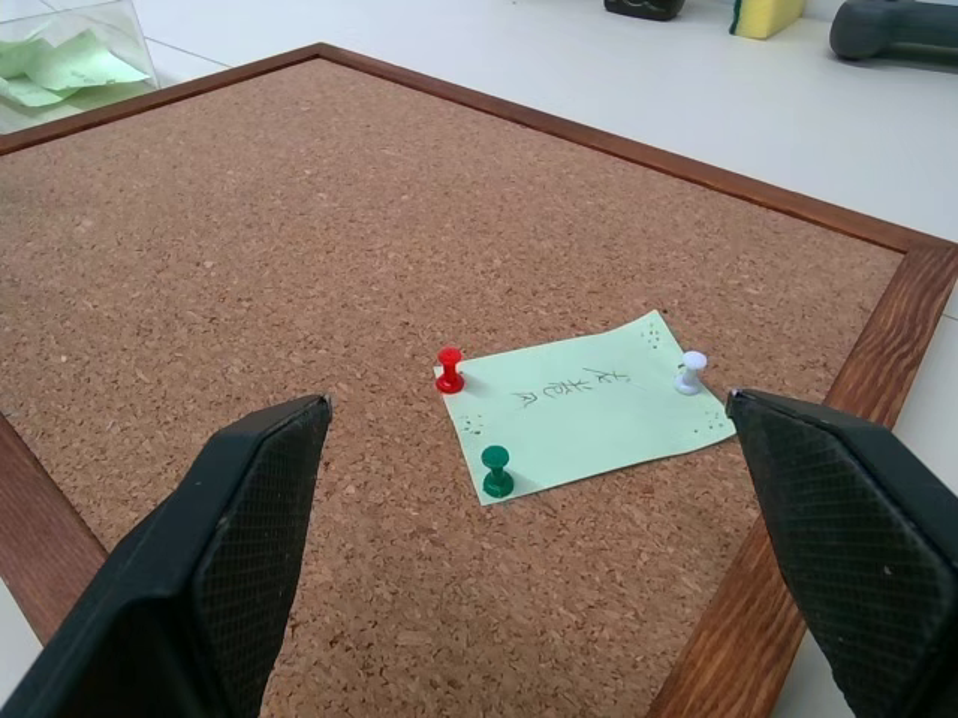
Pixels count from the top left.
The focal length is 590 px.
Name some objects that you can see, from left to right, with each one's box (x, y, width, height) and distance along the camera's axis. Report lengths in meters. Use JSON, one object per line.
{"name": "cork board", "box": [0, 61, 900, 654], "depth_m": 0.215}
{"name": "clear plastic container", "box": [0, 0, 160, 133], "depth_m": 0.358}
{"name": "green paper note", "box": [25, 30, 123, 61], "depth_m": 0.359}
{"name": "red push pin", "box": [436, 347, 30, 46], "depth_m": 0.173}
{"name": "green paper note", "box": [443, 311, 292, 195], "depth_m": 0.167}
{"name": "green push pin", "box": [480, 446, 33, 52], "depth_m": 0.149}
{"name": "white push pin", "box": [675, 352, 32, 43], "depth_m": 0.173}
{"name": "black plastic object", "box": [726, 390, 232, 328], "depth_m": 0.068}

